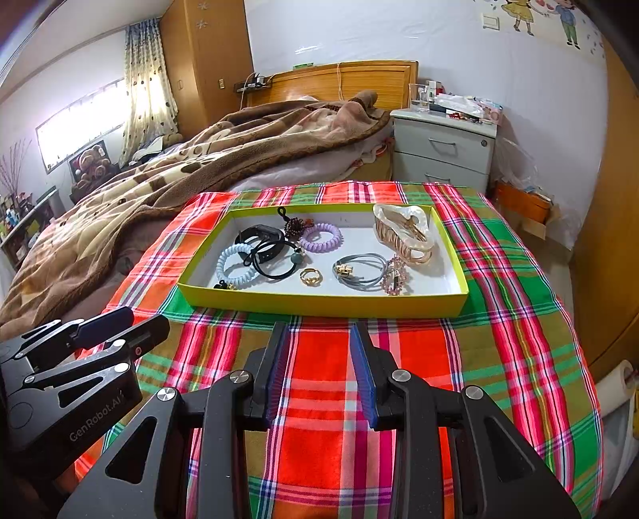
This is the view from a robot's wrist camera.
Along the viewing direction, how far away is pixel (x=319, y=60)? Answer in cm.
roughly 121.4cm

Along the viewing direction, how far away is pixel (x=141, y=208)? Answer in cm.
roughly 44.8cm

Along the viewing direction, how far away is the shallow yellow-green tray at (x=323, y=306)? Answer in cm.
roughly 20.5cm

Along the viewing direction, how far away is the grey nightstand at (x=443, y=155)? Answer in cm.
roughly 73.4cm

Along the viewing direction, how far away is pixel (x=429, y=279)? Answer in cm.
roughly 23.5cm

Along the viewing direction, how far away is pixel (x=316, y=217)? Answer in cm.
roughly 31.8cm

